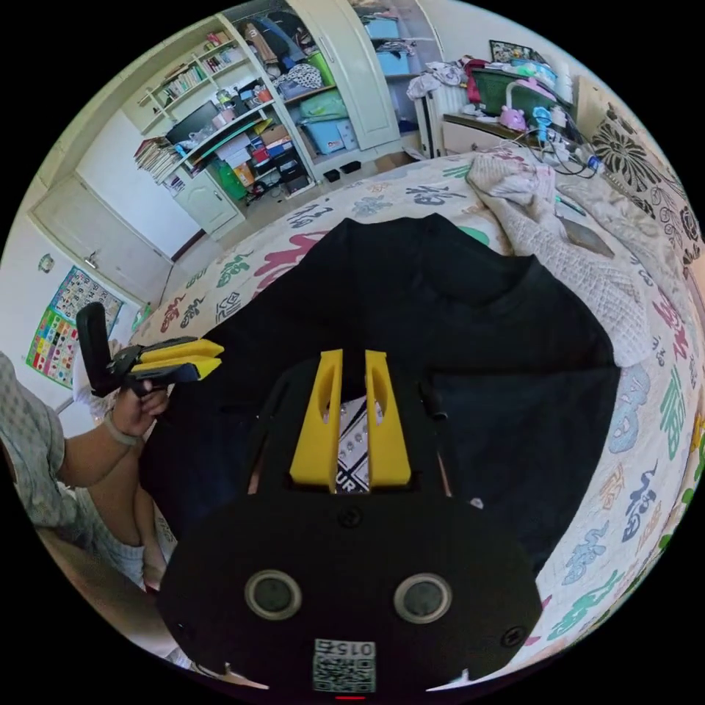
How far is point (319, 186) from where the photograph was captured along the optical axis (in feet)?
4.058

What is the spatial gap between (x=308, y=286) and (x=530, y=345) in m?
0.270

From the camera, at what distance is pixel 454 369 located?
0.583 ft

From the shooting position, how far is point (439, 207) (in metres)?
0.266

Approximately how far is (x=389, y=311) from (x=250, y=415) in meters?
0.196

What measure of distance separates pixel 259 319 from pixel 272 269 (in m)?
0.108

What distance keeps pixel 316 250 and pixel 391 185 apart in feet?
0.789

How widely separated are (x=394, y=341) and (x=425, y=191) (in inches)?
12.71

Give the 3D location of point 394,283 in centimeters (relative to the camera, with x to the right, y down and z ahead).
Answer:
(4.7, -8.8, 22.7)

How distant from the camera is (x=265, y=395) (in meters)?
0.220

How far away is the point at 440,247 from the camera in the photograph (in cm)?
22.0

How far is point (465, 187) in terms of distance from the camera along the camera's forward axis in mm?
279

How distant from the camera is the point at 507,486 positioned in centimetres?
12.4

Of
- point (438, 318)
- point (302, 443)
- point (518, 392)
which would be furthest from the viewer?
point (438, 318)

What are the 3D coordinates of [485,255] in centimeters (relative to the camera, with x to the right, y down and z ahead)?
(16.0, -12.5, 20.2)

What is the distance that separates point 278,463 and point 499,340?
0.690 feet

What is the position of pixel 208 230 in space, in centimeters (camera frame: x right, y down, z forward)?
(-128.9, -113.2, 133.8)

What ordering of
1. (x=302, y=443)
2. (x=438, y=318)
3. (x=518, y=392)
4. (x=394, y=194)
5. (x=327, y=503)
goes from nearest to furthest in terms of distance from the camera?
(x=327, y=503) < (x=302, y=443) < (x=518, y=392) < (x=438, y=318) < (x=394, y=194)

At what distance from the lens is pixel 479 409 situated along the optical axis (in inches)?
6.08

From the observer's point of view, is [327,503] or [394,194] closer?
[327,503]

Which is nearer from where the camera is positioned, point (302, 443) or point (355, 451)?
point (302, 443)

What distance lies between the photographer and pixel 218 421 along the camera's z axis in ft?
0.741

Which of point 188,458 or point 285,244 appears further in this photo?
point 285,244
